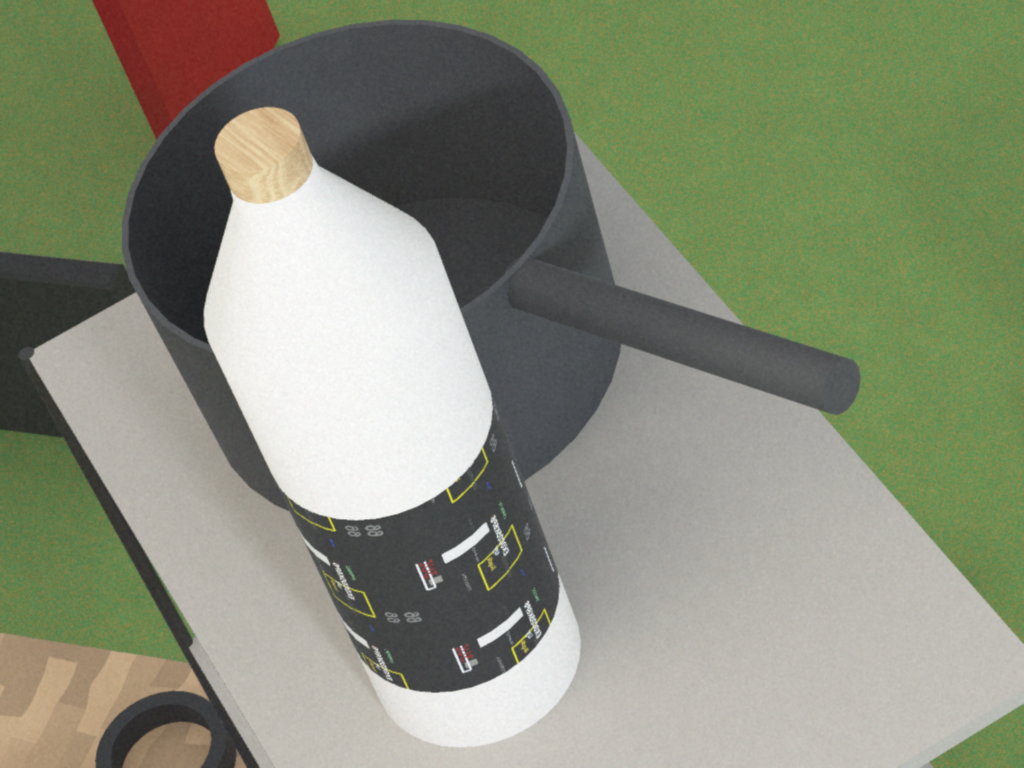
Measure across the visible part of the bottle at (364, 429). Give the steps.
True size ≈ 8.6 cm
Endpoints: (268, 465), (487, 383)
Apparent size = sqrt((487 - 268)^2 + (465 - 383)^2) = 234 px
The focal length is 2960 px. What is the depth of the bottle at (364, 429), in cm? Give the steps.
Depth = focal length * true size / apparent size = 2960 * 8.6 / 234 = 108.8 cm
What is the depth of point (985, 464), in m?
3.135
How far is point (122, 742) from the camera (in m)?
2.162
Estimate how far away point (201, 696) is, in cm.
215.9
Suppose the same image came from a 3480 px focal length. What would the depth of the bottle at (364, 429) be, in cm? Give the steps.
Depth = focal length * true size / apparent size = 3480 * 8.6 / 234 = 127.9 cm
